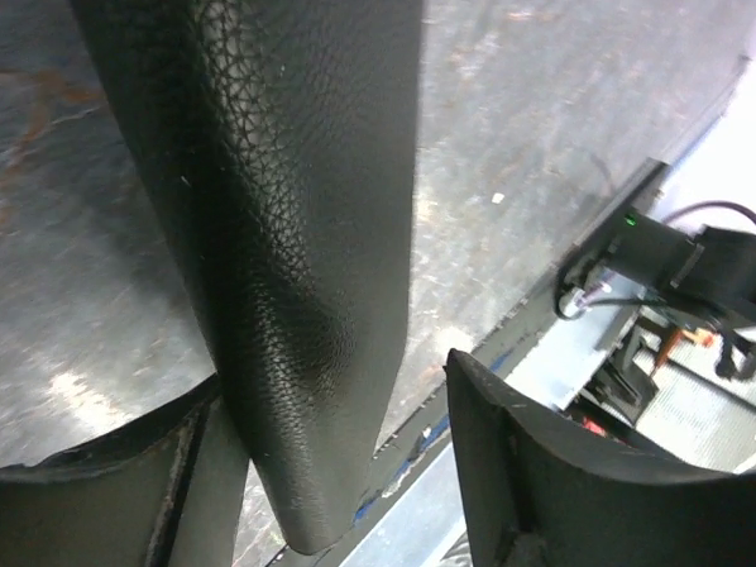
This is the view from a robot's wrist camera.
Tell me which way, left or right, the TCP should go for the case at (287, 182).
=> Left
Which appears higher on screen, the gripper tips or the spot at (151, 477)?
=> The gripper tips
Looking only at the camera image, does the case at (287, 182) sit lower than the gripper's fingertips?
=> No
